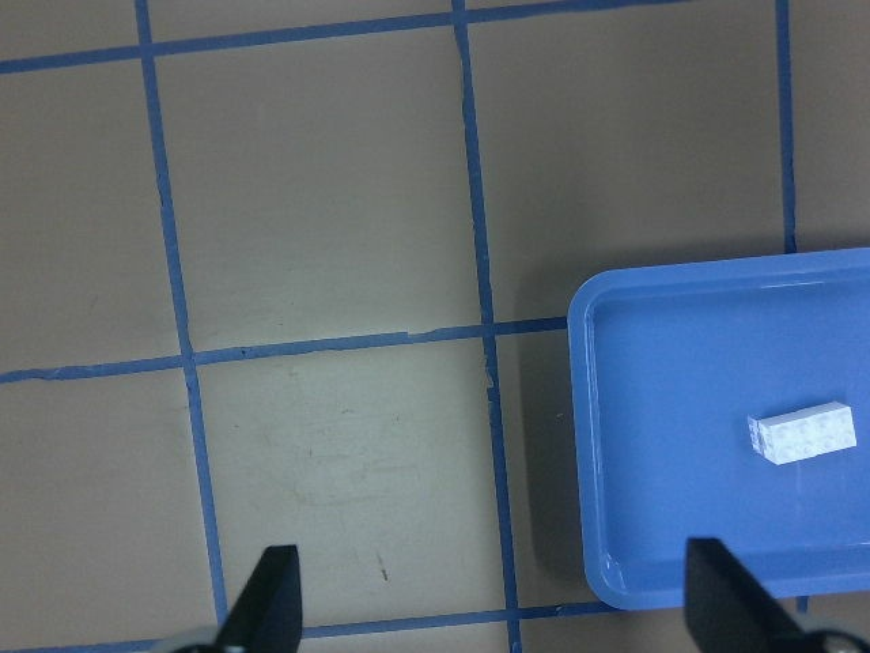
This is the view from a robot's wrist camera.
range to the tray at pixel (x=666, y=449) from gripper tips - 38.7 centimetres
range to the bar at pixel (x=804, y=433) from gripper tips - 42.0 centimetres
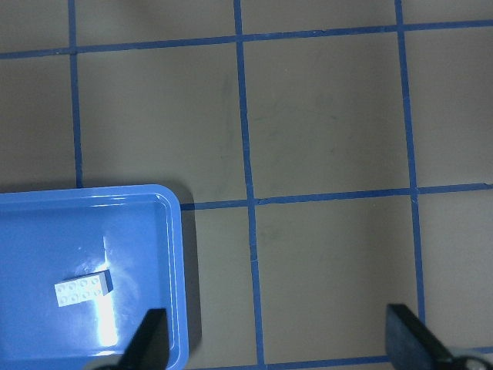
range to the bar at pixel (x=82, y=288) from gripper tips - 42.3 centimetres
